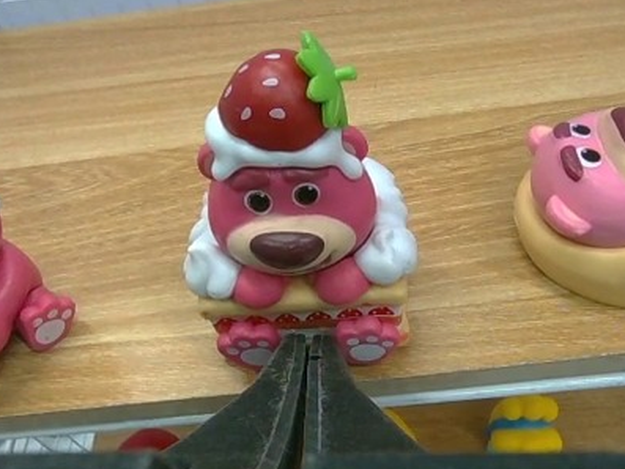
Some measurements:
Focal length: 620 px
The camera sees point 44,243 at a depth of 19 centimetres.
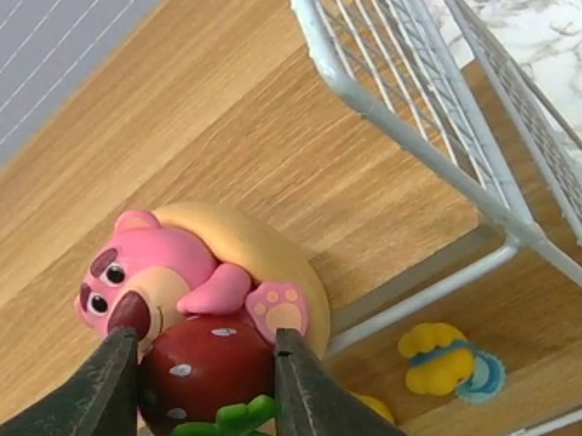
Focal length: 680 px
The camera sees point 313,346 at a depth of 15 centimetres.
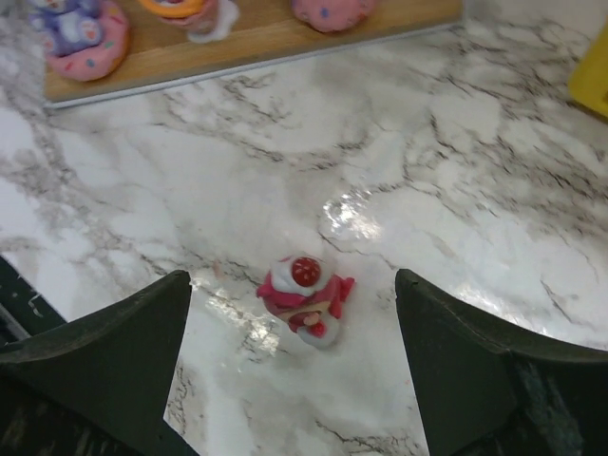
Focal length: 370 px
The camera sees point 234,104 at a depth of 25 centimetres.
